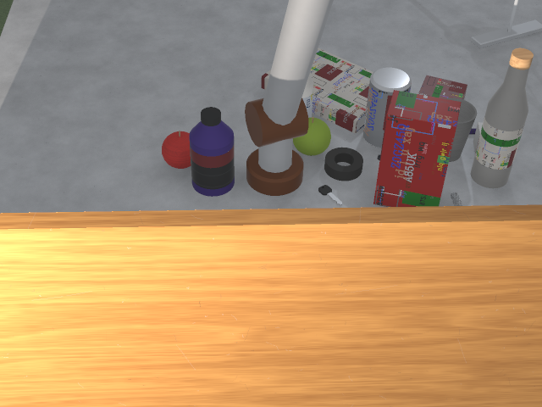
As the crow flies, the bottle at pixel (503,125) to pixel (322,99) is 0.33 m.
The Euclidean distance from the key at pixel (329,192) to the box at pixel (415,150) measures 0.17 m.
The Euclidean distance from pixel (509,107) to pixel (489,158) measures 0.10 m.
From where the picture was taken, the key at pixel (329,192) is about 1.28 m away.
